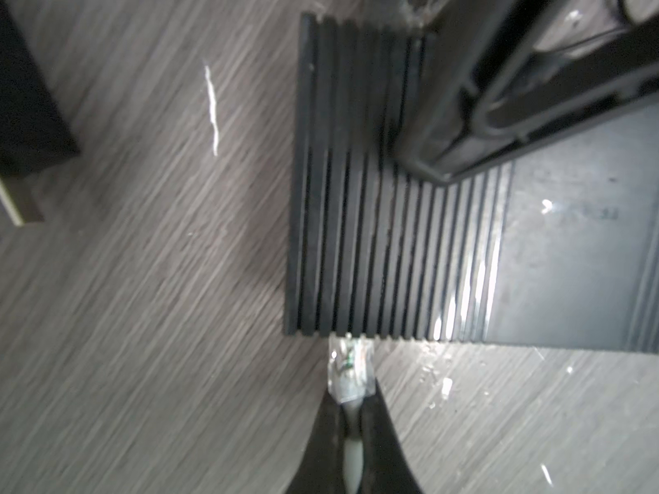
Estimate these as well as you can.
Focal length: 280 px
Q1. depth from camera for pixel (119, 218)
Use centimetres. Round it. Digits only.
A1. 9

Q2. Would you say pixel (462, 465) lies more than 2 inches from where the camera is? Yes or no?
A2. Yes.

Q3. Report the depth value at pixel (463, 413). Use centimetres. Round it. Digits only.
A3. 10

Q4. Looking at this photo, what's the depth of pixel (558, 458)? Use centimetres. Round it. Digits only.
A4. 11

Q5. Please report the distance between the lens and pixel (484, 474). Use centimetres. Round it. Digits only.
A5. 11

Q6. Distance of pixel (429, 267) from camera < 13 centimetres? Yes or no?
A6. Yes.

